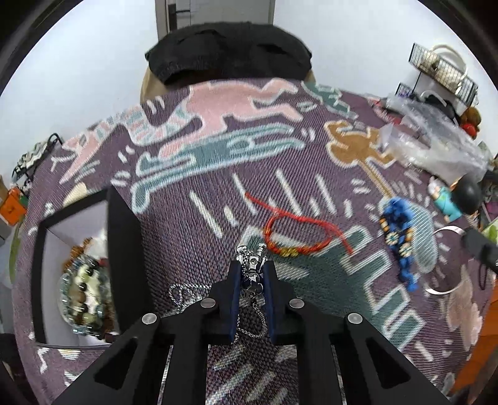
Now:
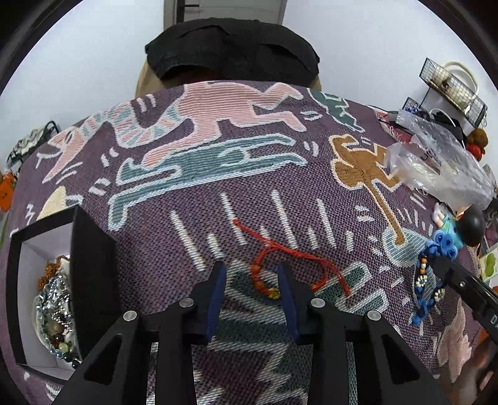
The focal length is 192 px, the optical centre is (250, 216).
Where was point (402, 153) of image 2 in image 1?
[394, 133]
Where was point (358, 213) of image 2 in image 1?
[355, 186]
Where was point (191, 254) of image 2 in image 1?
[210, 225]
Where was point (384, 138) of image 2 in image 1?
[377, 122]
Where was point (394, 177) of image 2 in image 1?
[387, 155]
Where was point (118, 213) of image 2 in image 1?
[141, 198]
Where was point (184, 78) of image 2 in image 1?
[186, 81]
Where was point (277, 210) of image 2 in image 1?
[282, 185]
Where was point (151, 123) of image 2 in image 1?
[162, 122]
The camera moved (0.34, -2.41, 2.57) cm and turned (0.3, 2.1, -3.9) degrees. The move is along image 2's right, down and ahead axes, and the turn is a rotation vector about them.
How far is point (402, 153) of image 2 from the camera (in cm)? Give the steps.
Same point in image 1: (394, 133)
Lens distortion: too large to triangulate
Depth ~ 23.3 cm
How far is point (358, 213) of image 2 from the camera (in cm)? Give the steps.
Same point in image 1: (355, 186)
Lens distortion: too large to triangulate
Depth ~ 18.6 cm
